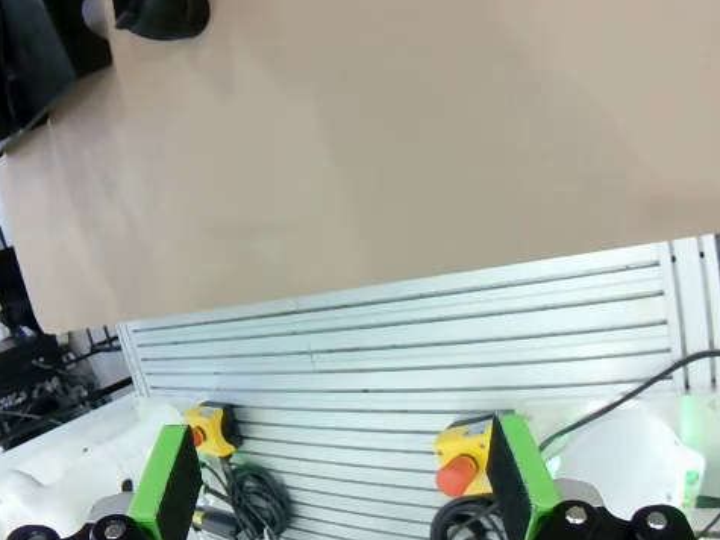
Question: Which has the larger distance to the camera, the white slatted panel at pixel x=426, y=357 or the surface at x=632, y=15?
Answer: the white slatted panel at pixel x=426, y=357

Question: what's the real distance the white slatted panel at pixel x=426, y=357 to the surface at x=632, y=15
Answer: 45.2 centimeters

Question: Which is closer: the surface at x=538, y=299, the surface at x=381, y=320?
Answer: the surface at x=538, y=299

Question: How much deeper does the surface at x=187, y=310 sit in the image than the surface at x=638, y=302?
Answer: 17.3 centimeters

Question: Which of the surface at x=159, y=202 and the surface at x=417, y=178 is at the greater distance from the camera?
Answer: the surface at x=159, y=202

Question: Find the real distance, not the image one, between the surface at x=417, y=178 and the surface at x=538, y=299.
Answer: 20.8 centimeters

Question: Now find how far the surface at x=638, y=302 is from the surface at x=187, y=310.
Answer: 52.7 centimeters

